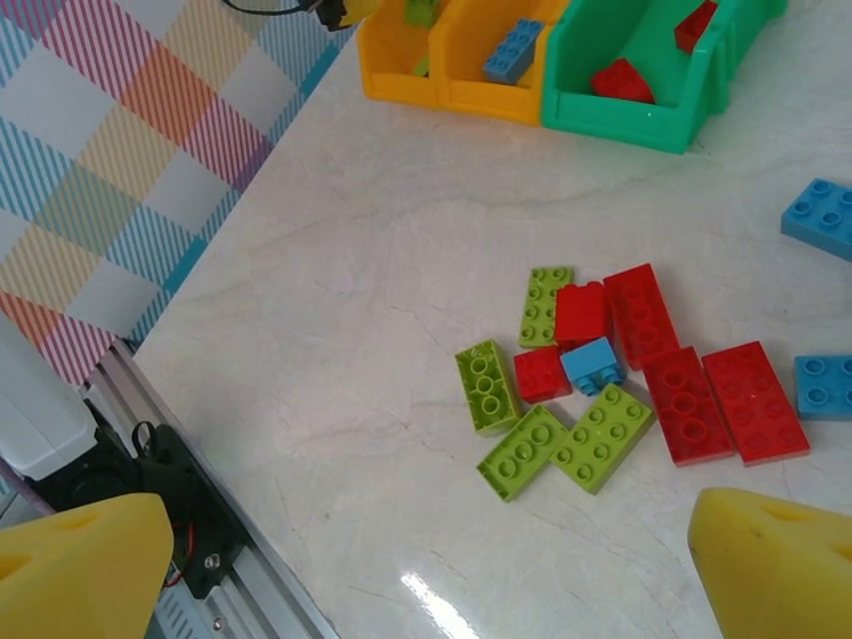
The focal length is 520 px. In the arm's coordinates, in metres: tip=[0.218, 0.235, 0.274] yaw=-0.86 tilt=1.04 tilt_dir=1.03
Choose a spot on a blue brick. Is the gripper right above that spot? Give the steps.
Blue brick: pixel (818, 218)
Where the gripper would land: (650, 576)
Gap right in the image ≈ 0.136 m
Gap up in the image ≈ 0.185 m
Image right, in the arm's axes = (cos(yaw), sin(yaw)) = (cos(-0.86), sin(-0.86)) = (0.652, -0.758)
Image up, in the arm's axes = (-sin(yaw), cos(yaw)) = (0.758, 0.652)
Move = gap right · image right + gap up · image up = 0.136 · (0.652, -0.758) + 0.185 · (0.758, 0.652) = (0.229, 0.018) m
Goal = tip + move = (0.218, 0.235) + (0.229, 0.018) = (0.447, 0.253) m
Length of the move = √(0.229² + 0.018²) = 0.230 m
Lined up (within 0.02 m)? 0.230 ≥ 0.02, so no
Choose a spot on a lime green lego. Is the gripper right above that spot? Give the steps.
Lime green lego: pixel (595, 446)
Where the gripper would land: (650, 576)
Gap right in the image ≈ -0.014 m
Gap up in the image ≈ 0.071 m
Image right, in the arm's axes = (cos(yaw), sin(yaw)) = (cos(-0.86), sin(-0.86)) = (0.652, -0.758)
Image up, in the arm's axes = (-sin(yaw), cos(yaw)) = (0.758, 0.652)
Move = gap right · image right + gap up · image up = -0.014 · (0.652, -0.758) + 0.071 · (0.758, 0.652) = (0.045, 0.057) m
Goal = tip + move = (0.218, 0.235) + (0.045, 0.057) = (0.263, 0.292) m
Length of the move = √(0.045² + 0.057²) = 0.073 m
Lined up (within 0.02 m)? 0.073 ≥ 0.02, so no
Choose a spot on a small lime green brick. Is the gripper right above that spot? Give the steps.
Small lime green brick: pixel (493, 400)
Where the gripper would land: (650, 576)
Gap right in the image ≈ -0.080 m
Gap up in the image ≈ 0.116 m
Image right, in the arm's axes = (cos(yaw), sin(yaw)) = (cos(-0.86), sin(-0.86)) = (0.652, -0.758)
Image up, in the arm's axes = (-sin(yaw), cos(yaw)) = (0.758, 0.652)
Move = gap right · image right + gap up · image up = -0.080 · (0.652, -0.758) + 0.116 · (0.758, 0.652) = (0.036, 0.136) m
Goal = tip + move = (0.218, 0.235) + (0.036, 0.136) = (0.254, 0.371) m
Length of the move = √(0.036² + 0.136²) = 0.141 m
Lined up (within 0.02 m)? 0.141 ≥ 0.02, so no
